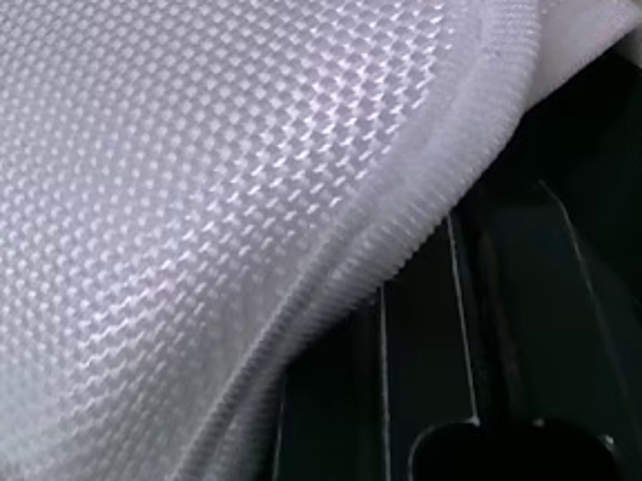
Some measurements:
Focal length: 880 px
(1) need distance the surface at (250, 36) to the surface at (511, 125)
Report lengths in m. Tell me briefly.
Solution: Taking depth into account, the surface at (250, 36) and the surface at (511, 125) are 0.023 metres apart.
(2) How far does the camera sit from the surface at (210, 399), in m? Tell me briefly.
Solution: The z-distance from the camera to the surface at (210, 399) is 0.066 metres.
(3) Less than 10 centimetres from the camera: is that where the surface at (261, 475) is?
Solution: yes
